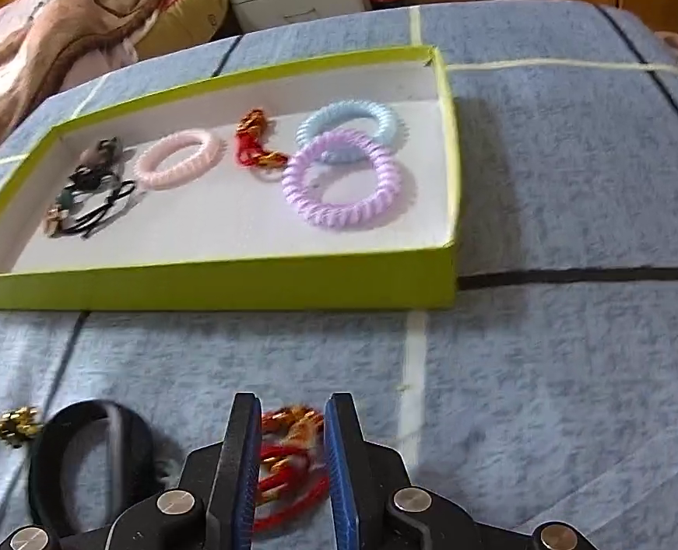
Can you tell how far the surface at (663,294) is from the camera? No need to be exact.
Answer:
The surface at (663,294) has a depth from the camera of 6 inches.
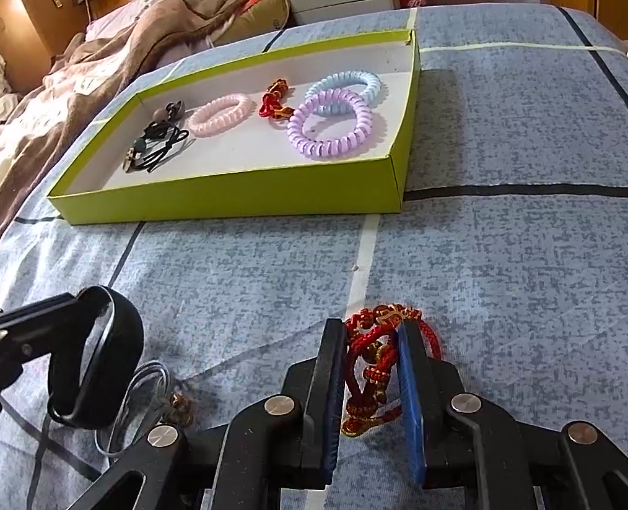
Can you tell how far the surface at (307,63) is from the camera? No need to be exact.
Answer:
The surface at (307,63) has a depth from the camera of 11 inches.
